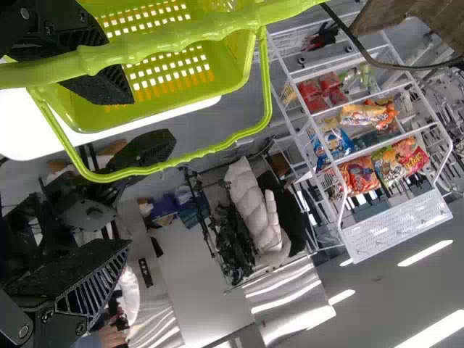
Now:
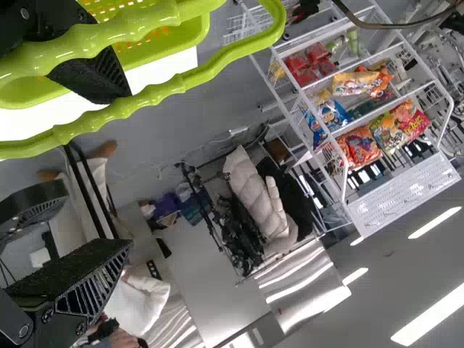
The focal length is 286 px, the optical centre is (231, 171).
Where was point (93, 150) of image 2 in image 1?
[104, 146]
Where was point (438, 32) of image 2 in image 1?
[447, 70]
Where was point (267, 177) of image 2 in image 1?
[267, 191]
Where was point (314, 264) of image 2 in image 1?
[302, 280]
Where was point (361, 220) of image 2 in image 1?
[353, 245]
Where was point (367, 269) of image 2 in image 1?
[354, 291]
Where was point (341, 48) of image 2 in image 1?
[353, 79]
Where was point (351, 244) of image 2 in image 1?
[340, 265]
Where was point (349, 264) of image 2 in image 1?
[336, 285]
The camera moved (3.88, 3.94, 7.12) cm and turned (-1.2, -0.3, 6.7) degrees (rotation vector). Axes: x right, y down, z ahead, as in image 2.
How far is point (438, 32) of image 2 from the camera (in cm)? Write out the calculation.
In image 1: (447, 70)
Lens distortion: small
Without the rotation = (447, 70) rotated by (1.2, 0.3, -6.7) degrees = (437, 38)
Shift in y = 38 − 32 = 6 px, too small to triangulate
Estimated depth ≈ 311.2 cm
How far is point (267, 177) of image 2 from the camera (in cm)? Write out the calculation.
In image 1: (267, 191)
Lens distortion: small
Without the rotation = (267, 191) rotated by (1.2, 0.3, -6.7) degrees = (270, 181)
Shift in y = 181 − 177 = 4 px, too small to triangulate
Estimated depth ≈ 327.4 cm
